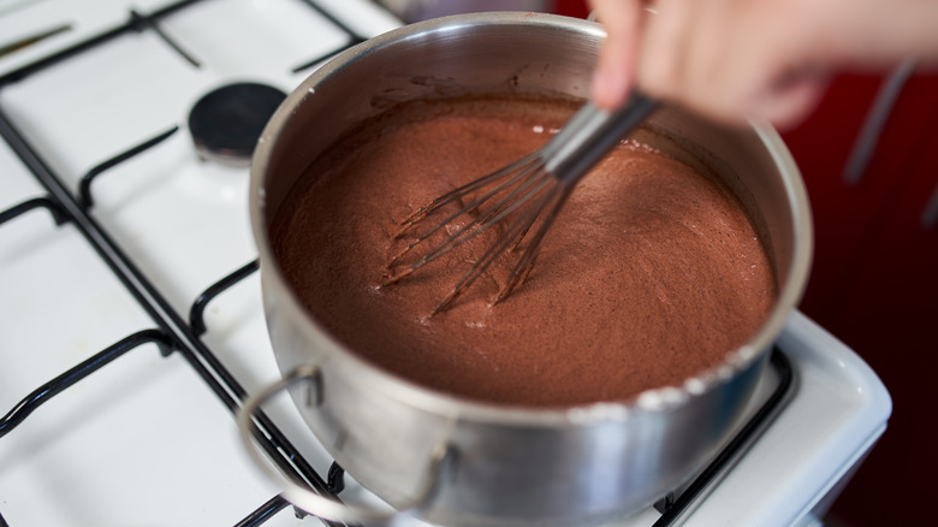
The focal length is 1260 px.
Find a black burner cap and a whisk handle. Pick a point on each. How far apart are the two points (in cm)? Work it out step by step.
Black burner cap: pixel (232, 120), depth ≈ 62.7 cm
Whisk handle: pixel (592, 136), depth ≈ 46.8 cm
Offset in the image plane ≈ 16.5 cm
Depth offset = 62.7 − 46.8 = 15.9 cm
Distance = √(offset in the image plane² + depth offset²) = √(16.5² + 15.9²) = 22.9 cm
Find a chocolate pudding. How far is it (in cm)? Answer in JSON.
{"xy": [585, 279], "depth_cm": 54.0}
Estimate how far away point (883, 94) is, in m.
0.79
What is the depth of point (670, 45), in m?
0.43
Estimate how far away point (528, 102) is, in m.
0.61
